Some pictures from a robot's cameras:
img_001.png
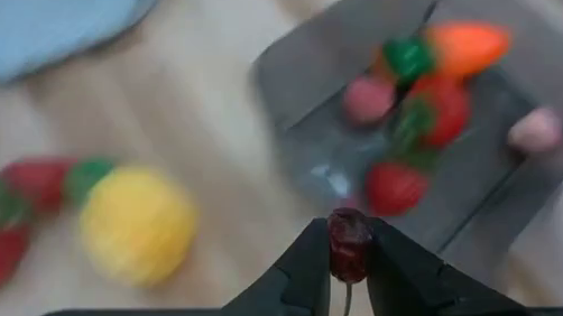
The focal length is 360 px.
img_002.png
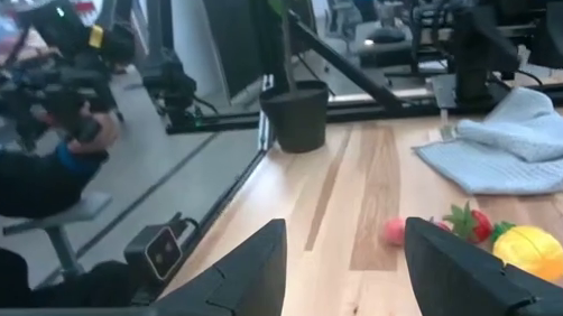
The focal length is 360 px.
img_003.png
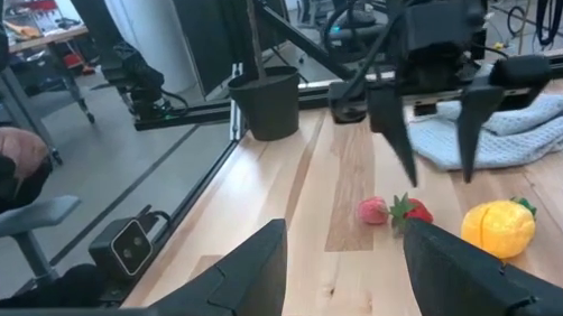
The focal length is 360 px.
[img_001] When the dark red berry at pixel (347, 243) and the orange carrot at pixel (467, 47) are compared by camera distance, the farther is the orange carrot.
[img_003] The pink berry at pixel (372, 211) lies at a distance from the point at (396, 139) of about 3.1 inches.
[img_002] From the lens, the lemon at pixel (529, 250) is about 10.5 inches away.
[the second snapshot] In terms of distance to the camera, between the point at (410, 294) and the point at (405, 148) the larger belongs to the point at (405, 148).
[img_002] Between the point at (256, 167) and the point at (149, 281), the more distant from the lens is the point at (256, 167).
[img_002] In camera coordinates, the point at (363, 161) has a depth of 21.4 inches.
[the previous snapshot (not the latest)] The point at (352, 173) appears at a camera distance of 20.5 inches.
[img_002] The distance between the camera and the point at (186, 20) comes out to 148.7 inches.
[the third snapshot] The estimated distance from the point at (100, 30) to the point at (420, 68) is 25.0 inches.
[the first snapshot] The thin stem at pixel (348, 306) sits 7.9 inches from the camera.
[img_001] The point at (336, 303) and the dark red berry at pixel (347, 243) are 5.0 inches apart.
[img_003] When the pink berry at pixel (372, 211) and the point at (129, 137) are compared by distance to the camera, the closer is the pink berry at pixel (372, 211).
